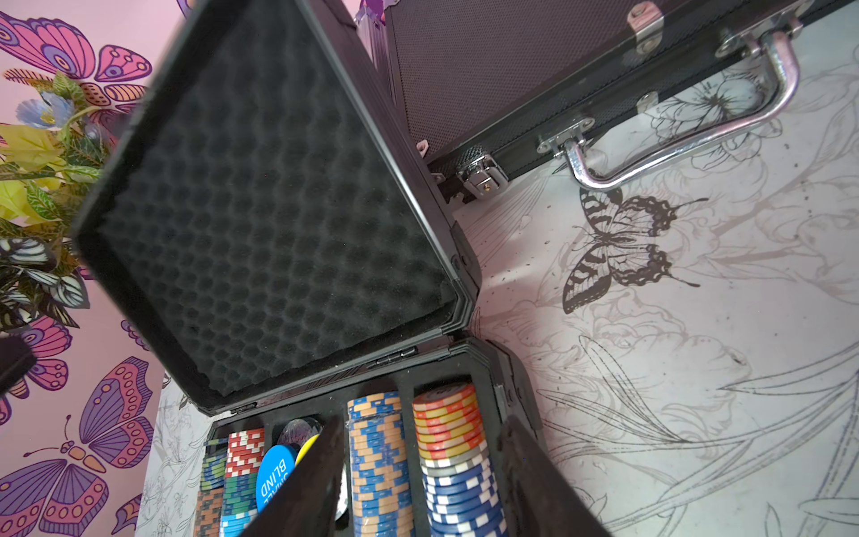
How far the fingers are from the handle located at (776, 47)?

23.2 cm

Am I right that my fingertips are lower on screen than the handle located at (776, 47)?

yes

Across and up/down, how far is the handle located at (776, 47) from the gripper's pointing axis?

17.1 cm right, 11.0 cm up

